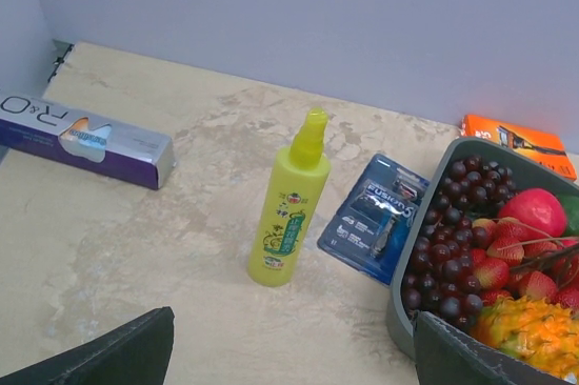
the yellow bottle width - 0.040m.
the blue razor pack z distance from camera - 0.501m.
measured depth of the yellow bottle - 0.304m.
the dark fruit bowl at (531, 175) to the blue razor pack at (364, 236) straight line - 0.266m.
